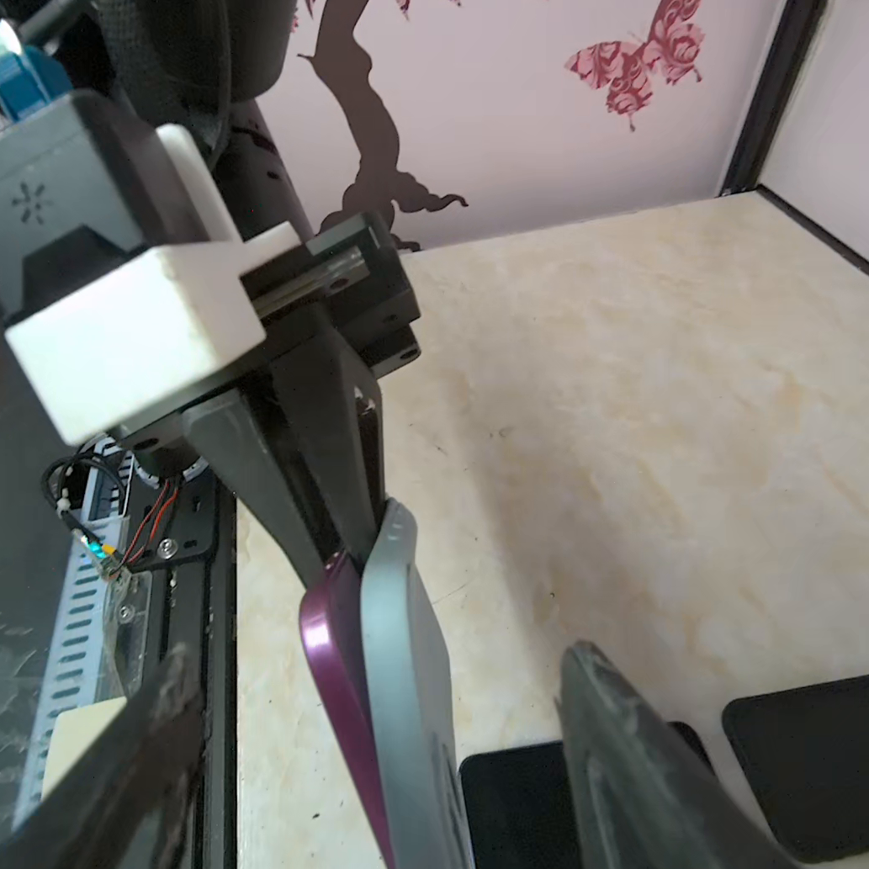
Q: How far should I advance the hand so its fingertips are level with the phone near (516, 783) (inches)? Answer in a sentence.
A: The axial distance from the jaws to the phone near (516, 783) is 5.0 in.
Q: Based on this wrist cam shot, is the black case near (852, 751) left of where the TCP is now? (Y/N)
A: N.
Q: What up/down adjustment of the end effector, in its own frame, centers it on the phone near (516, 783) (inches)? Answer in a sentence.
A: For the arm to point straight at the phone near (516, 783), its up/down shift in the gripper's own frame is 10.7 in down.
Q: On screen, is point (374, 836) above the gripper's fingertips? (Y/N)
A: N.
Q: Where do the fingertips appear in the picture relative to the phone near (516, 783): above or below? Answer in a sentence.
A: In the picture, the fingertips are above the phone near (516, 783).
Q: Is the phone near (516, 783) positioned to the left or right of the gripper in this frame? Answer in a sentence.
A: Relative to the gripper, the phone near (516, 783) is on the right.
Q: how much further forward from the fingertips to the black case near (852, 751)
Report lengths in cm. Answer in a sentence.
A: Looking down the gripper's axis, the fingertips are behind the black case near (852, 751) by 13.2 cm.
